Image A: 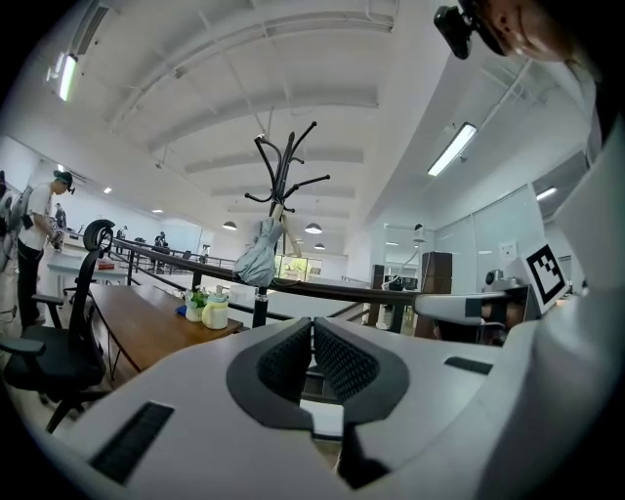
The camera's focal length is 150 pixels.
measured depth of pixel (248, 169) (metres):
3.57
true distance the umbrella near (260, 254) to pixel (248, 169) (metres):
4.09
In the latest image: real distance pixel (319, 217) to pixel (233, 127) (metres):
4.01
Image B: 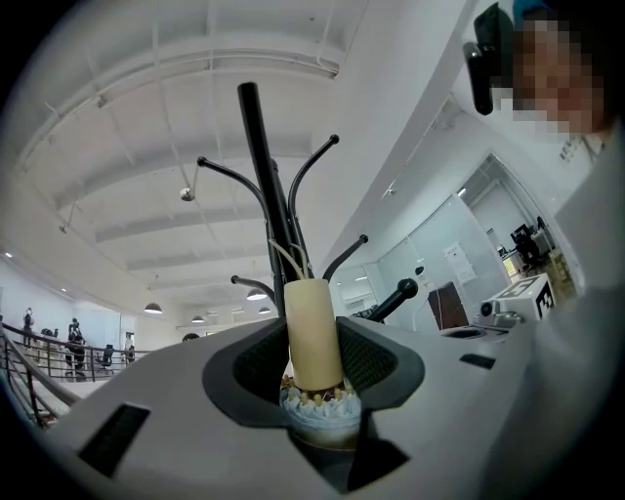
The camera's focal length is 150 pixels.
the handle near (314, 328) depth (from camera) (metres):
0.09
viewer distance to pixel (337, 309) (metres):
2.98
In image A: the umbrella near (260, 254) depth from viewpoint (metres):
0.42
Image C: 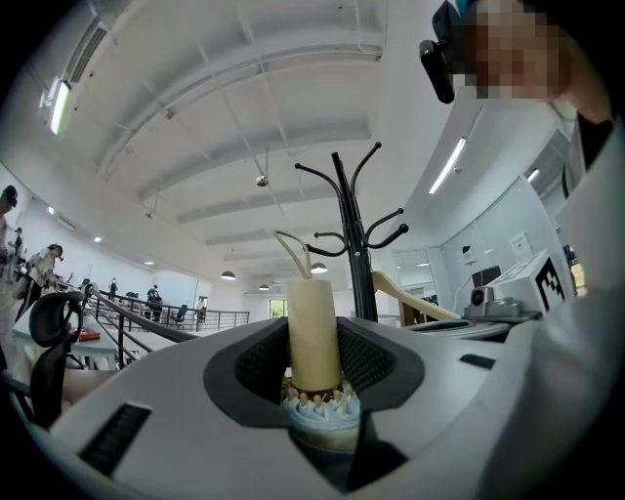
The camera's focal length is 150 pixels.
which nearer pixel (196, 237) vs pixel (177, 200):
pixel (177, 200)
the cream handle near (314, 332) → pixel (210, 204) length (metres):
4.10
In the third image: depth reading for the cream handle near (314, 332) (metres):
0.09
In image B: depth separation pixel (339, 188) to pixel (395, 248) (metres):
1.65
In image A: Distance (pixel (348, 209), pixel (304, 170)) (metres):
2.11
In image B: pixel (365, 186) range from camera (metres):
1.14
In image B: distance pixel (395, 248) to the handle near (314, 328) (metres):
3.71
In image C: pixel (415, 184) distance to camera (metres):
1.15
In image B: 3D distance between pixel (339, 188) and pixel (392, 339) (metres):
1.68
